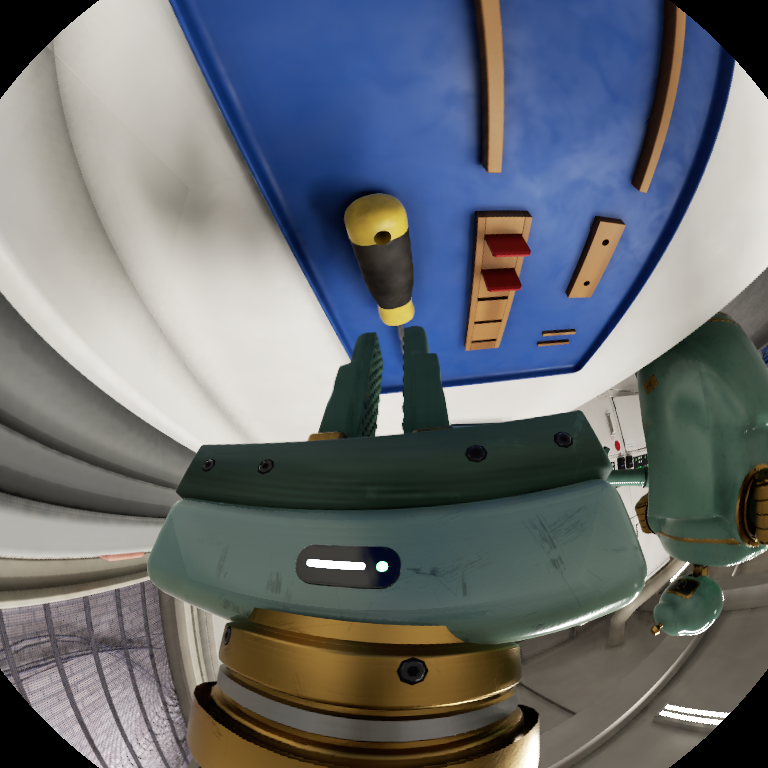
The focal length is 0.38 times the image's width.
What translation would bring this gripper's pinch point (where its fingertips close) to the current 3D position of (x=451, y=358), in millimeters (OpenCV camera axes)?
(67, -7, 151)

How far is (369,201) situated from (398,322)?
3.74 inches

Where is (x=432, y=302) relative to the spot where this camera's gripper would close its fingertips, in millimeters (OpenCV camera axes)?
(34, -45, 70)

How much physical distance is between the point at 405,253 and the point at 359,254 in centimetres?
2.5

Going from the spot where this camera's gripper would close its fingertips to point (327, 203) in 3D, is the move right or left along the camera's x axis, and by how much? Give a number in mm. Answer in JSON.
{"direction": "left", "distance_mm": 37}

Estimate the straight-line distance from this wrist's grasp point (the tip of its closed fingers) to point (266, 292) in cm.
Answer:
12.2

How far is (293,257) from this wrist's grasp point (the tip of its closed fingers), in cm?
9.7

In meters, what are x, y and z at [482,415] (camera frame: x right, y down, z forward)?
(0.177, 0.057, 0.496)

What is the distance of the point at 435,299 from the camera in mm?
218

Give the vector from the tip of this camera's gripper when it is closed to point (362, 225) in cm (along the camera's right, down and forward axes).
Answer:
(-1.5, -5.5, -2.8)

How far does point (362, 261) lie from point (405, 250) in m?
0.024

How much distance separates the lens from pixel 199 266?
0.558 feet

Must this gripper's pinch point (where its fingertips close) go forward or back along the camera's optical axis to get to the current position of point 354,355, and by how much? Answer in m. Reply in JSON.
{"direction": "back", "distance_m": 0.021}

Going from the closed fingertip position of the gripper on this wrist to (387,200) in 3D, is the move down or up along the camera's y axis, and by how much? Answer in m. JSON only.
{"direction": "up", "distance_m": 0.071}

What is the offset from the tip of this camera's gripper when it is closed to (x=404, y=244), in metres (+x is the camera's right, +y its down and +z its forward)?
(0.006, -0.053, -0.012)

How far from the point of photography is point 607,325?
23.7 cm

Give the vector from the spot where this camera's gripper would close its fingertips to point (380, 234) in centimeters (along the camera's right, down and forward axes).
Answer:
(-0.7, -5.8, -1.4)

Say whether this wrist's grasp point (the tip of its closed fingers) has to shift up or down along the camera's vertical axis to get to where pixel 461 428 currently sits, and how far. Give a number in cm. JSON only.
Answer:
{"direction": "down", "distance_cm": 3.1}

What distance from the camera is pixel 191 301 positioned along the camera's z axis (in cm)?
20.2

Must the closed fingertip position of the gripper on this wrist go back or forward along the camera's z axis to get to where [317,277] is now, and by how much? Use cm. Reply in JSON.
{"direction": "forward", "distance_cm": 3.9}
